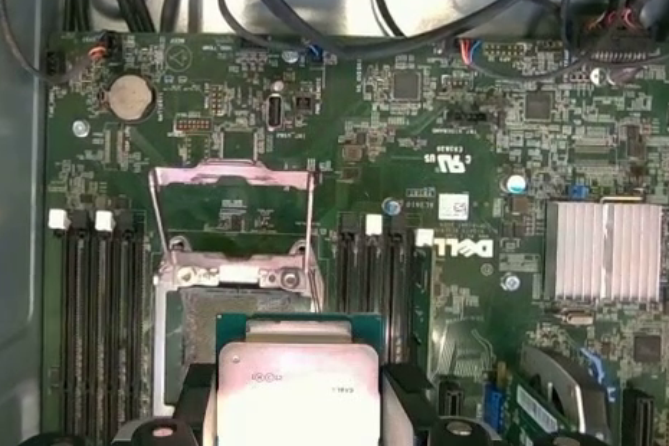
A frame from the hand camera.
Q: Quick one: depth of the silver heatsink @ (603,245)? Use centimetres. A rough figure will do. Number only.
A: 24
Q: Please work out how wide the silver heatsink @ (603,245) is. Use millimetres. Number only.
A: 47
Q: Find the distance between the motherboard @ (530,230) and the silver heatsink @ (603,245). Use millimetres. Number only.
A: 29
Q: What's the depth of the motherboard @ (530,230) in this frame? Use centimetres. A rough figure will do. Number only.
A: 25
